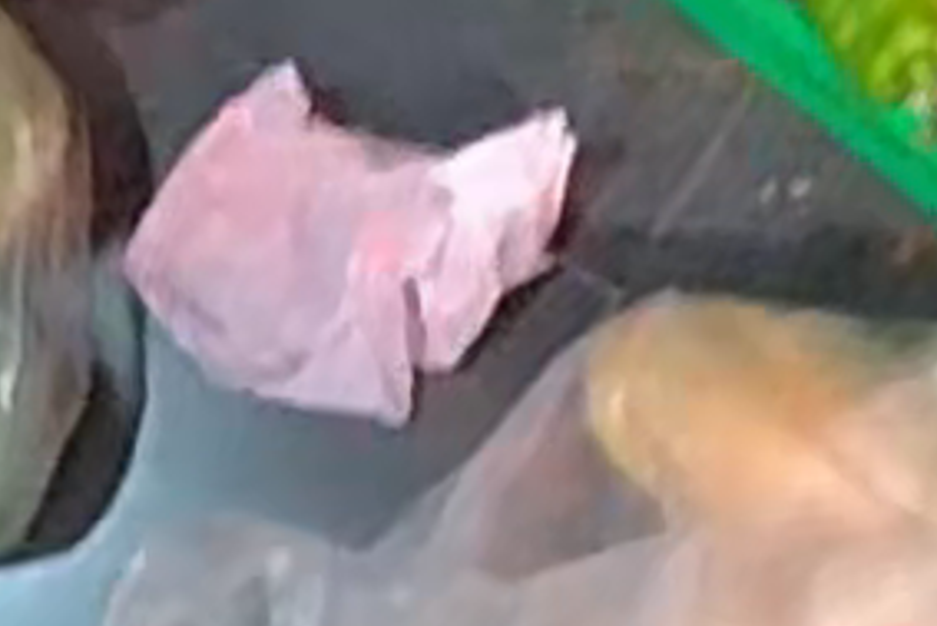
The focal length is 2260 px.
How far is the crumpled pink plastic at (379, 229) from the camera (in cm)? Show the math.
Endpoints: (152, 198), (549, 268)
Real span ≈ 18.1 cm
Apparent span = √((549 - 152)² + (268 - 198)²) = 403 px
Distance from the camera = focal length · real span / apparent span = 2260 · 18.1 / 403 = 101.5 cm
